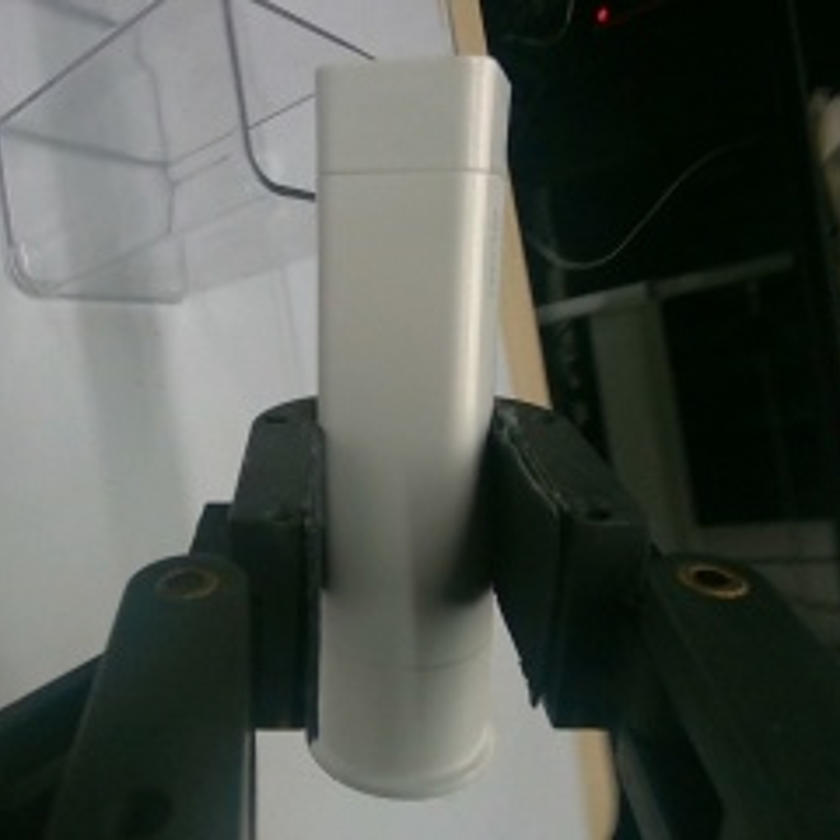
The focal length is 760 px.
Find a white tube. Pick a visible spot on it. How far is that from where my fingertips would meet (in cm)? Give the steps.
Where the fingertips would meet: at (394, 463), depth ≈ 11.2 cm
White tube: at (411, 194), depth ≈ 7.4 cm
Ahead = object depth − fingertip depth = 7.4 − 11.2 = -3.8 cm
Right of the fingertips ≈ -0.1 cm
Down from the fingertips ≈ -2.8 cm
Total distance = √(ahead² + right² + down²) = √((-3.8)² + (-0.1)² + (-2.8)²) = 4.7 cm
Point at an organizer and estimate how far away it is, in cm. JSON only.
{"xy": [148, 96], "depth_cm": 15.1}
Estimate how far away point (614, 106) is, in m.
1.74
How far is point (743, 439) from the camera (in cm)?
168.6
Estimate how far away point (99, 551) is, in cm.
20.0
